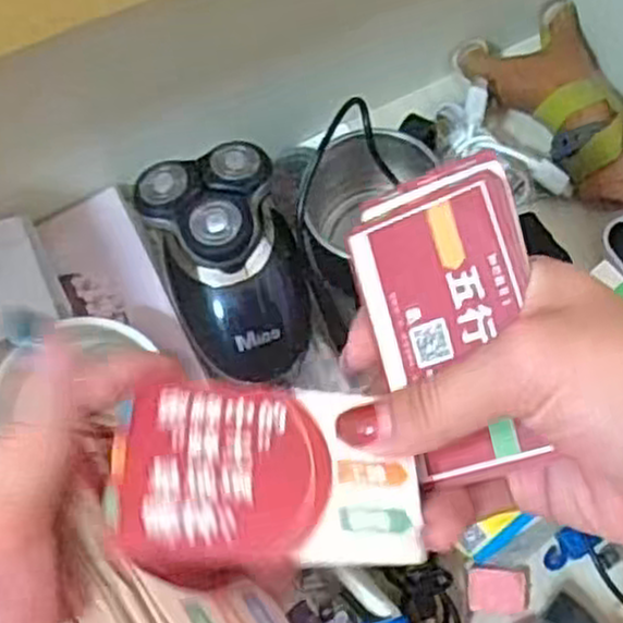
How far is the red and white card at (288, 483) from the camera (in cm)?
22.4
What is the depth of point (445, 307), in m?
0.240
